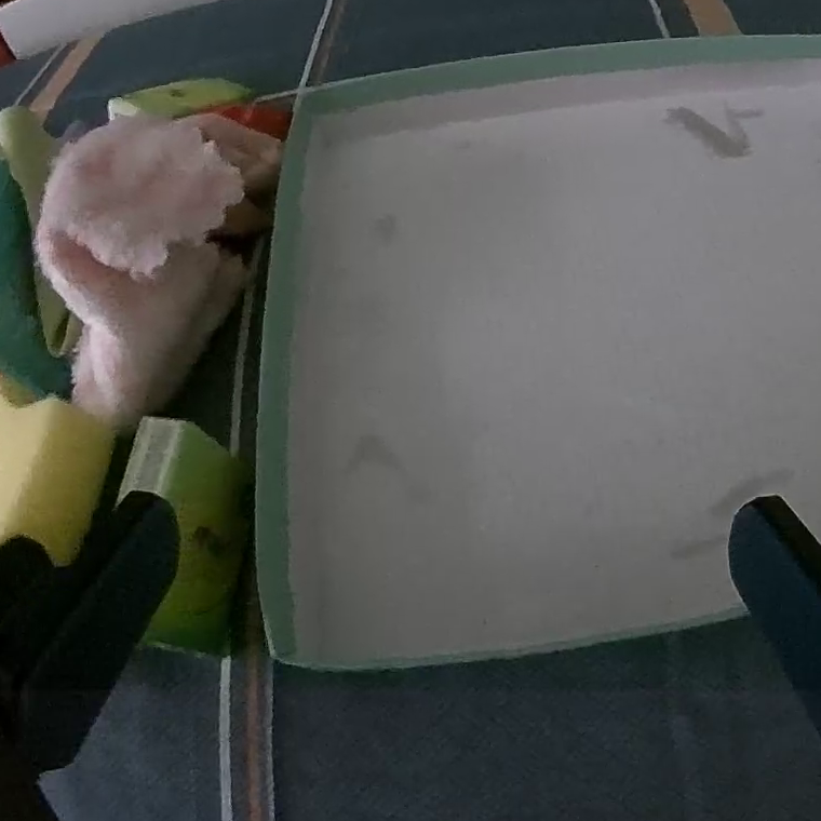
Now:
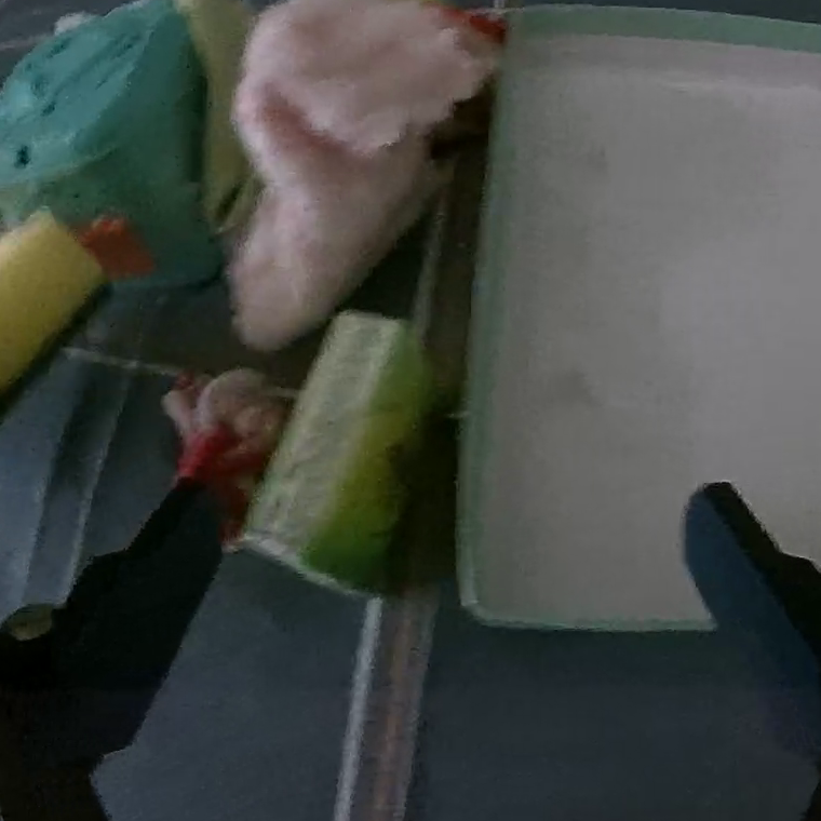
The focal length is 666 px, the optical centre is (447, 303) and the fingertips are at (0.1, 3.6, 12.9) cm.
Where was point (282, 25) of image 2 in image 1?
[68, 167]
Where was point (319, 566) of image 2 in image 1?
[164, 641]
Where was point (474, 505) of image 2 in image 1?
[273, 574]
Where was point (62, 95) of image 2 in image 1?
out of view
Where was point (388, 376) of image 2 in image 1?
[179, 472]
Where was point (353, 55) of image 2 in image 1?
[127, 186]
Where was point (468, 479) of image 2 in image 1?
[263, 552]
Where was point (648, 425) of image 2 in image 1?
[448, 472]
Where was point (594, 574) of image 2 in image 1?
[403, 617]
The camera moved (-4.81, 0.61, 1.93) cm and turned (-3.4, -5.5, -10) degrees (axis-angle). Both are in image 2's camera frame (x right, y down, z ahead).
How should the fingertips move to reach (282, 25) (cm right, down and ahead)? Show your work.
Same point in image 1: (68, 167)
Lens distortion: too large to triangulate
Depth by eye ≈ 18.0 cm
Right of the camera ≈ -4.9 cm
Down from the camera ≈ -8.2 cm
From the fingertips = (right, down, depth) - fingertips = (-4.9, -8.2, 18.0) - (0.1, 3.6, 12.9) = (-5.0, -11.8, 5.1) cm
If I closed now, would that point be between the fingertips? no
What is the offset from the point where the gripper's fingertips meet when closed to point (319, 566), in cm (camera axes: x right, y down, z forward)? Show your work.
Same point in image 1: (164, 641)
Lens distortion: too large to triangulate
Depth by eye ≈ 13.5 cm
Right of the camera ≈ -2.8 cm
Down from the camera ≈ 5.7 cm
From the fingertips = (right, down, depth) - fingertips = (-2.8, 5.7, 13.5) - (0.1, 3.6, 12.9) = (-2.9, 2.1, 0.6) cm
If I closed now, would that point be between the fingertips? no
